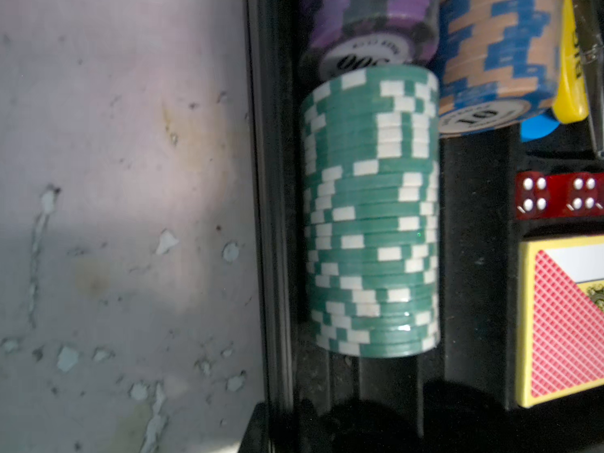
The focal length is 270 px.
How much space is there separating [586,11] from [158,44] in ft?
0.596

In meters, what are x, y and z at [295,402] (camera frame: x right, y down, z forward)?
(-0.002, 0.048, 0.077)

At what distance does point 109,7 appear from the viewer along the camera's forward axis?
82 millimetres

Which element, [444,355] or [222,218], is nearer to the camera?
[222,218]

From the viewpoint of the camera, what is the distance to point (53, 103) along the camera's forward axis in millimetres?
78

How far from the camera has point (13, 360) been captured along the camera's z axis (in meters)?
0.077

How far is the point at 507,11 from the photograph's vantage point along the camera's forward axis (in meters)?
0.085

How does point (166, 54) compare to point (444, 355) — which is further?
point (444, 355)

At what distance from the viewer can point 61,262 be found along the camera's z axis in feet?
0.262

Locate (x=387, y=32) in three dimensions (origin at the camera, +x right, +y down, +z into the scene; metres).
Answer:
(0.023, -0.049, 0.078)

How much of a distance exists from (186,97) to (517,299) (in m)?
0.159

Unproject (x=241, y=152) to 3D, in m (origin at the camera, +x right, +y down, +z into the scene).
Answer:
(-0.021, -0.024, 0.095)

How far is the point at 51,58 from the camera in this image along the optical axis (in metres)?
0.077

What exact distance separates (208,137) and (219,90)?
0.015m

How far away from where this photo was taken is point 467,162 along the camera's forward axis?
12.4 centimetres

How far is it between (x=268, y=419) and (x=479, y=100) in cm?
11.3

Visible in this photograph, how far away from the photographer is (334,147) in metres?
0.081

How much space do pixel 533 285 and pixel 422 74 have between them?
0.105 metres

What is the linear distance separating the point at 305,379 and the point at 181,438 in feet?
0.158

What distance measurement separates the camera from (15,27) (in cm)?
7.5
